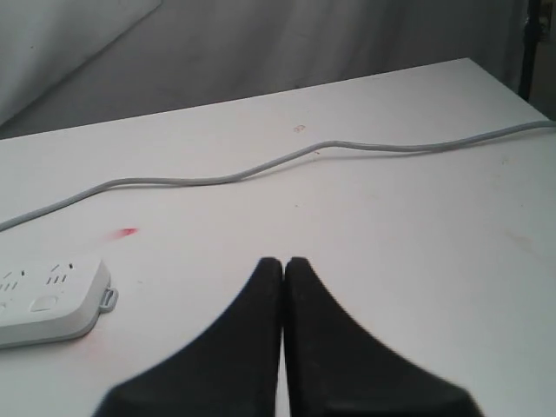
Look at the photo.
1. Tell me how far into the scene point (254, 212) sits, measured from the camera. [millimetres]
430 mm
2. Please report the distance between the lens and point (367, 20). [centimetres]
90 cm
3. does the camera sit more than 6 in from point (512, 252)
Yes
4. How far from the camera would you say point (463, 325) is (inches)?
12 in
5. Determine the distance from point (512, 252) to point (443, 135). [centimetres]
19 cm
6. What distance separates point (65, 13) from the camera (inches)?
33 in
